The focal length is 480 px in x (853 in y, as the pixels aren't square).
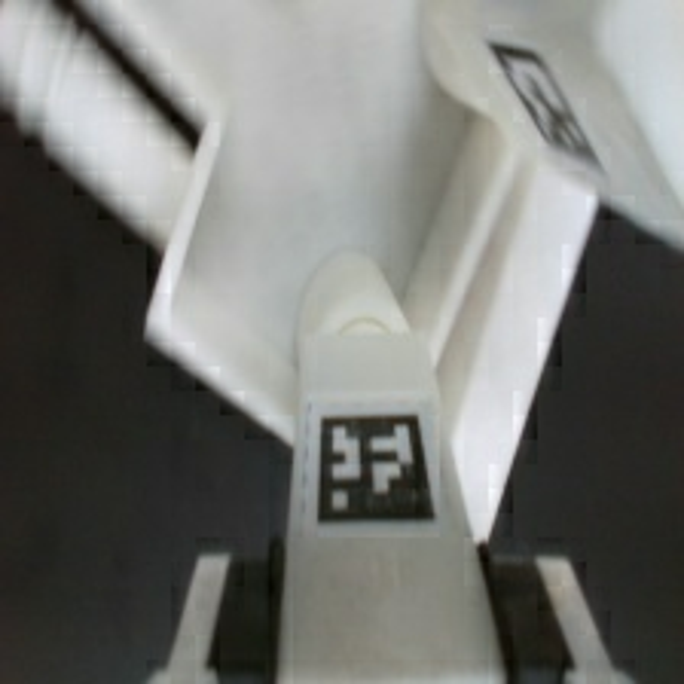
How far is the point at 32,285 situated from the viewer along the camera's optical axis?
14.0cm

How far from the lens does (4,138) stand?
13.1cm

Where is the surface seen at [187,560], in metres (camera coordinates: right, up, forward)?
(-0.054, -0.043, 0.166)

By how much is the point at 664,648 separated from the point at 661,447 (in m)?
0.06

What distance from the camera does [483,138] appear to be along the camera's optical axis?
14.1cm

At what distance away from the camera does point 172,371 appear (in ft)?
0.50

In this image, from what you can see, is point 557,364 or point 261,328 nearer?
point 261,328

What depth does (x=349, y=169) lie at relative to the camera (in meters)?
0.15

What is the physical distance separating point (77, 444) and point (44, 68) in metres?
0.06

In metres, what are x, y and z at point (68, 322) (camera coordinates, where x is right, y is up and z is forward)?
(-0.082, 0.002, 0.143)

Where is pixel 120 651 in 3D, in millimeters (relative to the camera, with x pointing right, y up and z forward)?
(-78, -61, 168)

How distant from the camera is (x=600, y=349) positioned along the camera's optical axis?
0.18m

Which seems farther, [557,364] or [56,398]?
[557,364]

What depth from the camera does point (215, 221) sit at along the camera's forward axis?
0.14 m

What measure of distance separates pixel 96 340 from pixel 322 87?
0.08m

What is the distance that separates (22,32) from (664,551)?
0.25m

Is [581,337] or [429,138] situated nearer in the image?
[429,138]

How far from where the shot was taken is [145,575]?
0.537 feet

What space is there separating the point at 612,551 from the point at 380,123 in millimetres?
142

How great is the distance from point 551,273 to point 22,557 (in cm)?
17.1

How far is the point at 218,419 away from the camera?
15.8cm
